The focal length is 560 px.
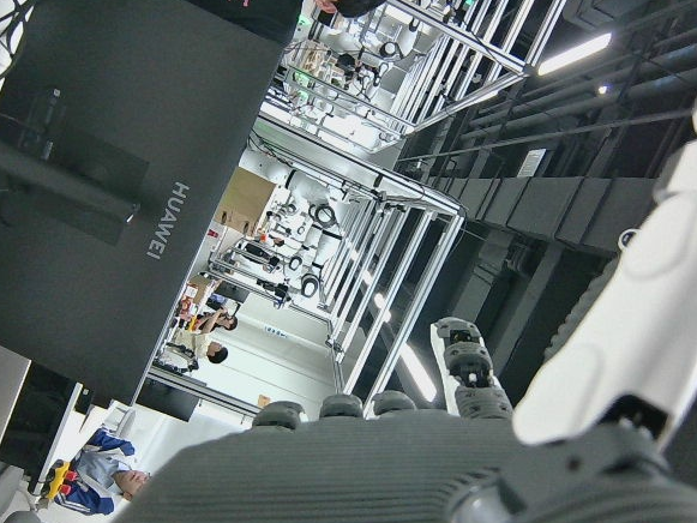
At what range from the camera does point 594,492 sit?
8.4 cm

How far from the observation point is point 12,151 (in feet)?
2.141

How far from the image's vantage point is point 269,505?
12.3cm

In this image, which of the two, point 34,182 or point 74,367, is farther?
point 74,367

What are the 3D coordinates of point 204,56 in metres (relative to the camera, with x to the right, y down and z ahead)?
(-0.184, -0.262, 0.721)

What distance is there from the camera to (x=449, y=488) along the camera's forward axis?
126 mm

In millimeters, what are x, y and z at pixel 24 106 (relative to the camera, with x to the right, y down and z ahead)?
(-425, -204, 738)

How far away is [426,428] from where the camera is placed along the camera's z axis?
0.152 metres

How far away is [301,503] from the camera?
123 millimetres

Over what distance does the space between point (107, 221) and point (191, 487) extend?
26.85 inches

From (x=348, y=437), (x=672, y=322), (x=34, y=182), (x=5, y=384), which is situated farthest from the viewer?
(x=5, y=384)

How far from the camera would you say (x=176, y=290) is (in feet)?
2.482

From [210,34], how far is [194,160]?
0.160m

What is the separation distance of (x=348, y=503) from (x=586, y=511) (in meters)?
0.054

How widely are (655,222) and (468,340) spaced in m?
0.140

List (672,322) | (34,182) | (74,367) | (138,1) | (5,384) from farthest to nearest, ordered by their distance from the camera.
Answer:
(5,384)
(74,367)
(138,1)
(34,182)
(672,322)

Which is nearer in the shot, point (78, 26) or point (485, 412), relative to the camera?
point (485, 412)

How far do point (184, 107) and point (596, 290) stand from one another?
0.677m

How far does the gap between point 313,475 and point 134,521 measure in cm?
4.1

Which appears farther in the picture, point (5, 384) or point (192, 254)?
point (5, 384)

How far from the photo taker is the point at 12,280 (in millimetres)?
765

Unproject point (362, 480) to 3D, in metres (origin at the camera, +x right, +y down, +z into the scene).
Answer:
(0.003, 0.052, 0.130)

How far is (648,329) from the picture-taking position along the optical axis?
119 millimetres
